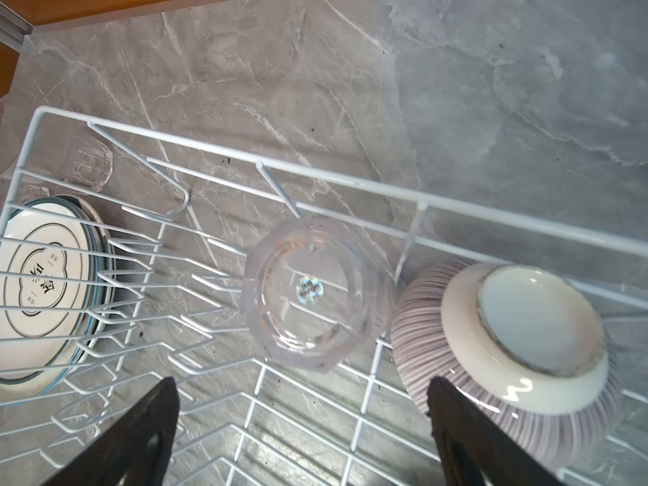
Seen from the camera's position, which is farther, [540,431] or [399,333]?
[399,333]

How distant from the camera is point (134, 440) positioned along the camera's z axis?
6.8 cm

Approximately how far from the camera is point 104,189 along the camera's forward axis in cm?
31.8

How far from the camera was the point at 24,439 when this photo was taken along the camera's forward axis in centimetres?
30.2

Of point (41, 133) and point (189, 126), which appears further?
point (41, 133)

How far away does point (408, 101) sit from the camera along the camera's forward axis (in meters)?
0.242

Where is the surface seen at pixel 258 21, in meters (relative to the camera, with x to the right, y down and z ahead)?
(-0.075, -0.232, 0.293)

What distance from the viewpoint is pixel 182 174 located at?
29.2cm

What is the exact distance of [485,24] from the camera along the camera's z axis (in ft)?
0.770

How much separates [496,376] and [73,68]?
0.585 metres

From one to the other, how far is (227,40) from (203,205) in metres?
0.183

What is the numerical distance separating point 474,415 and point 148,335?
1.002ft

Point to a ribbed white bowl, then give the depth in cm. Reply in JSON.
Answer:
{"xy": [512, 336], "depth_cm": 13.0}

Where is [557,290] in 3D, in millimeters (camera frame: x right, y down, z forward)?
(109, 21, 138)

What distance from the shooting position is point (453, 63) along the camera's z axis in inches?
9.33

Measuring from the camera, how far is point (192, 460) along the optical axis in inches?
9.79

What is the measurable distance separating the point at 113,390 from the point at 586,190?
454mm

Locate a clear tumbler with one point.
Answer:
(310, 295)
